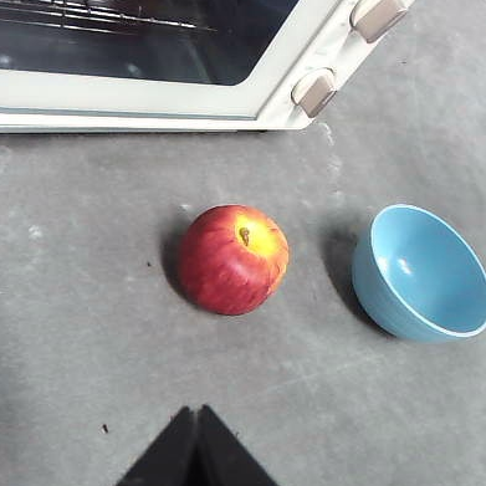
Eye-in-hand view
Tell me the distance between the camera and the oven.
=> 35.5 cm
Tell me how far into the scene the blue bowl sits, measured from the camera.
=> 51.3 cm
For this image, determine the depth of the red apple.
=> 36.3 cm
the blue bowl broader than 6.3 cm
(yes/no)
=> yes
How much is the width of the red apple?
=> 7.1 cm
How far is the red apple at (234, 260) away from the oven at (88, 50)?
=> 16.0 cm
